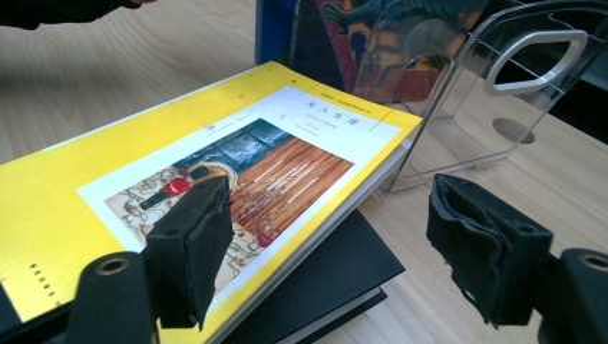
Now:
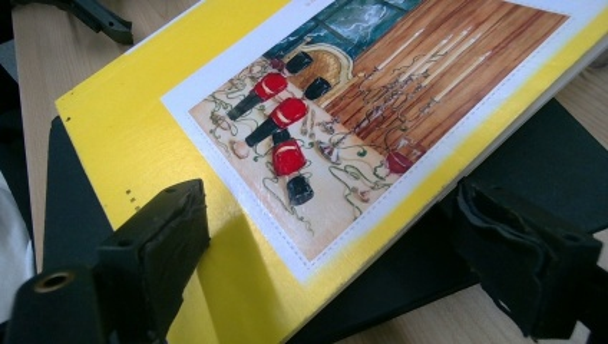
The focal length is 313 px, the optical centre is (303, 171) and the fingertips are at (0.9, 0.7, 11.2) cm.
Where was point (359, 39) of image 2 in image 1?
[243, 161]
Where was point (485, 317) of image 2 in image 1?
out of view
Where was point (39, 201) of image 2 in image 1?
out of view
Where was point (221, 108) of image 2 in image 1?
[134, 200]
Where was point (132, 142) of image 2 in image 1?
[41, 220]
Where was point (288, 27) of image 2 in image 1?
[193, 148]
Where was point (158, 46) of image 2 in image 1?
[78, 148]
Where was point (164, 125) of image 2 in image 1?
[78, 211]
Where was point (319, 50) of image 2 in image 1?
[214, 166]
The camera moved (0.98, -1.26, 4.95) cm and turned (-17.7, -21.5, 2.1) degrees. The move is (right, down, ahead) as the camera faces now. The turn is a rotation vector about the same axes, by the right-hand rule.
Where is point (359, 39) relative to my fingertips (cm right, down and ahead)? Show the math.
In image 1: (243, 161)
Lens distortion: small, but the shift is too small to rely on once the turn is undone
Depth by eye ≈ 12.2 cm
Right of the camera = (x - centre x) · depth / focal length = (359 - 303) · 12.2 / 313 = 2.2 cm
Down from the camera = (y - centre y) · depth / focal length = (39 - 171) · 12.2 / 313 = -5.1 cm
Offset = (right, down, depth) - fingertips = (2.2, -5.1, 12.2) - (0.9, 0.7, 11.2) = (1.3, -5.8, 1.0) cm
Between the fingers? no
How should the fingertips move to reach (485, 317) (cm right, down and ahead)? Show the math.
In image 1: out of view, so can't triangulate
Depth by eye ≈ 12.3 cm
Right of the camera = (x - centre x) · depth / focal length = (485 - 303) · 12.3 / 313 = 7.2 cm
Down from the camera = (y - centre y) · depth / focal length = (317 - 171) · 12.3 / 313 = 5.7 cm
Offset = (right, down, depth) - fingertips = (7.2, 5.7, 12.3) - (0.9, 0.7, 11.2) = (6.3, 5.0, 1.1) cm
Between the fingers? no
